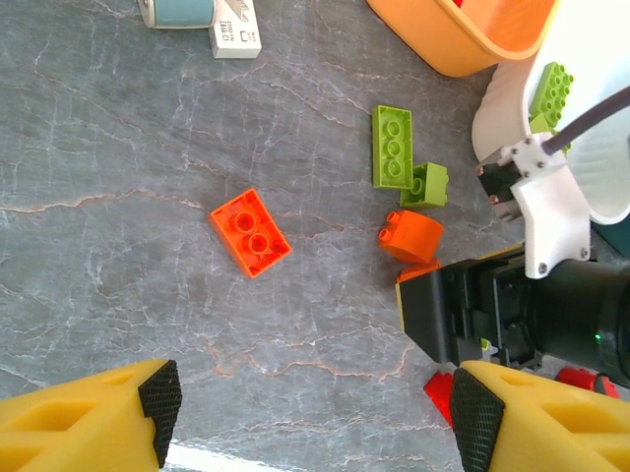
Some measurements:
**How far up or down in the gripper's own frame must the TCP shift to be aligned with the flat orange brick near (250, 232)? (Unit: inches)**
down 1.2

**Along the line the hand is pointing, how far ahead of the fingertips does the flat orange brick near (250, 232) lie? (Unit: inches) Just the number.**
5.9

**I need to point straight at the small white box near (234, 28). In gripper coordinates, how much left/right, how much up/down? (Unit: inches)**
left 2.1 / up 3.4

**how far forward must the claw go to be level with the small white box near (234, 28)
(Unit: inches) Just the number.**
8.5

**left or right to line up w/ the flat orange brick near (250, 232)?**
left

